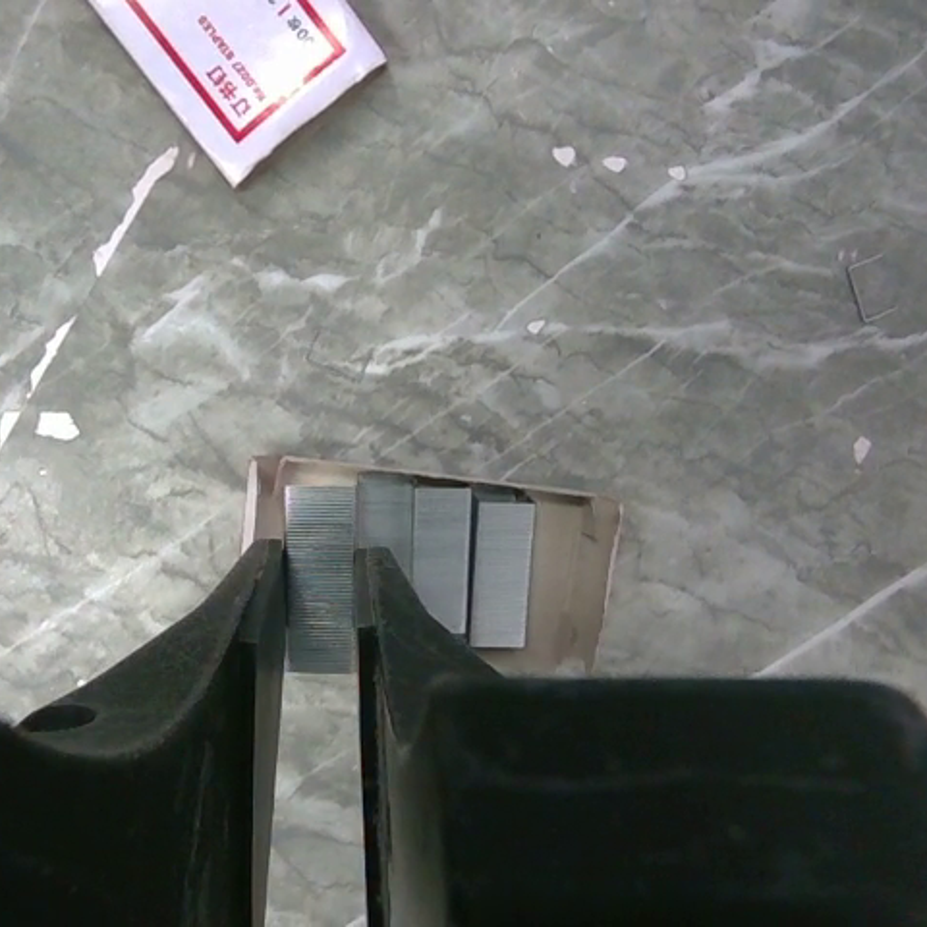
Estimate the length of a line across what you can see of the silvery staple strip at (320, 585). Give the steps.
True size ≈ 3.3 cm
Endpoints: (320, 487), (320, 673)
Size in pixels = 673 − 487 = 186 px
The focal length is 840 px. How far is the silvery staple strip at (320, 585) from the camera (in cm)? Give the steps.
Distance from the camera = focal length × true size ÷ size in pixels = 840 × 3.3 ÷ 186 = 14.9 cm
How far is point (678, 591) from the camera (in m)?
0.192
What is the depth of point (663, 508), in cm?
18.8
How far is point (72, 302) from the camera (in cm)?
17.7
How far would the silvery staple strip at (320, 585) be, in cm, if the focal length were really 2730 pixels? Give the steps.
Distance from the camera = focal length × true size ÷ size in pixels = 2730 × 3.3 ÷ 186 = 48.4 cm
